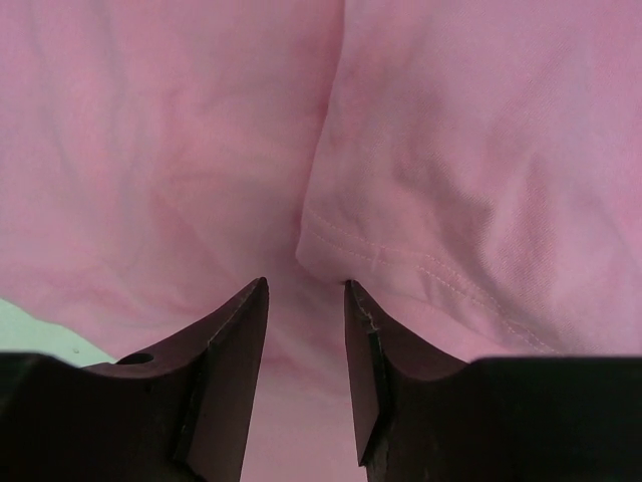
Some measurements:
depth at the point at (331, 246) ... 15.5 cm
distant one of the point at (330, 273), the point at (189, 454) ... the point at (330, 273)
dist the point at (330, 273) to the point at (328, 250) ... 1.0 cm
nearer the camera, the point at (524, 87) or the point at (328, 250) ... the point at (524, 87)
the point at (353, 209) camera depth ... 14.6 cm
